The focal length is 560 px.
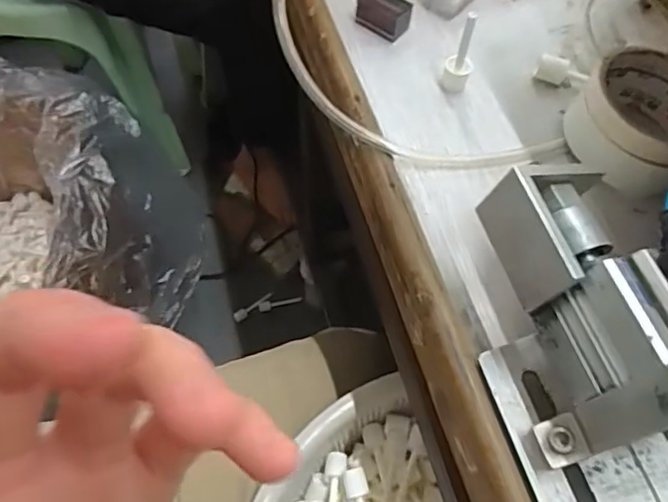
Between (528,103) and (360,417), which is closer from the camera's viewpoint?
(528,103)

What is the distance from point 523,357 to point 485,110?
0.190 metres

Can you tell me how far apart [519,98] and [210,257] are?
2.668 ft

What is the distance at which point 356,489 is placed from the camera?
17.92 inches

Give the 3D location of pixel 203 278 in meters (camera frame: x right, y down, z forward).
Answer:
(-0.255, 0.052, 1.108)

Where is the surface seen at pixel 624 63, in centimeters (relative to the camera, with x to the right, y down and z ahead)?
(19.9, -12.8, 37.1)

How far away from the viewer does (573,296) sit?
0.815 ft

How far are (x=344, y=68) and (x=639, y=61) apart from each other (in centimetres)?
20.3

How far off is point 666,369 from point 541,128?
0.741 feet

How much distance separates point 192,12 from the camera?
0.775m

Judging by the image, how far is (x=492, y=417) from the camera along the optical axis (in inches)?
11.57

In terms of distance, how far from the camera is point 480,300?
33.0 cm

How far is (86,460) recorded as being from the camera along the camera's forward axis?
0.129 meters

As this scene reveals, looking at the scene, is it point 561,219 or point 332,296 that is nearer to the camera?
point 561,219

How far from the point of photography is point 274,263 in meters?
1.088

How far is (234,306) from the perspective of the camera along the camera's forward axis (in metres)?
1.094

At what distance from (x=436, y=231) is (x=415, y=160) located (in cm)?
5.3

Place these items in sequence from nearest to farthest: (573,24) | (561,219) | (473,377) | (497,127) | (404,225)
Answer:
1. (561,219)
2. (473,377)
3. (404,225)
4. (497,127)
5. (573,24)

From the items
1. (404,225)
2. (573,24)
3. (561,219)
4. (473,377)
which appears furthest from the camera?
(573,24)

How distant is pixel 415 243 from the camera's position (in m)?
0.340

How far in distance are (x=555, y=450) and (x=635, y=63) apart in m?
0.266

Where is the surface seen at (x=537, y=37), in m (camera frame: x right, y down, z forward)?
(0.164, -0.172, 0.438)

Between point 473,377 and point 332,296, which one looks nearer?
point 473,377
